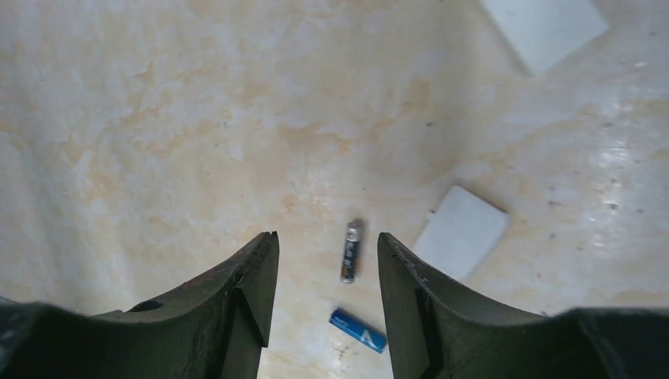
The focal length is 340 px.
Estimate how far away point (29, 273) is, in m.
0.474
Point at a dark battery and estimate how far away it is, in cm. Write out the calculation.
Position in the image: (354, 228)
Opposite edges: (347, 283), (356, 220)
Apparent size = sqrt((356 - 347)^2 + (283 - 220)^2) = 64 px
True size ≈ 4.4 cm
Distance = focal length * true size / apparent size = 340 * 4.4 / 64 = 23.4 cm
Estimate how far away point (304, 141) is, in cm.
22.3
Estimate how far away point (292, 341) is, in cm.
28.1
